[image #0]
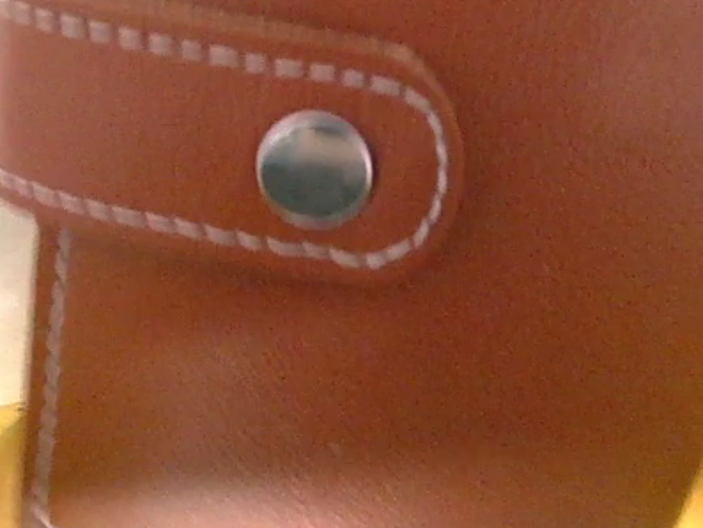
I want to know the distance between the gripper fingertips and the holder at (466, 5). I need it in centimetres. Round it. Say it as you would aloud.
Six centimetres
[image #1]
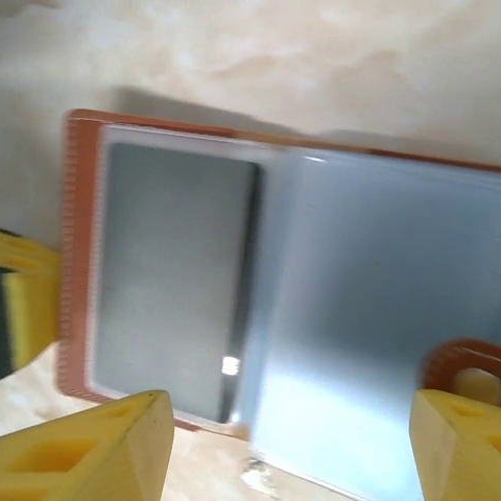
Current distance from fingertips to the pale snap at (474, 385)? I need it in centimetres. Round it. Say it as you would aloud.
Four centimetres
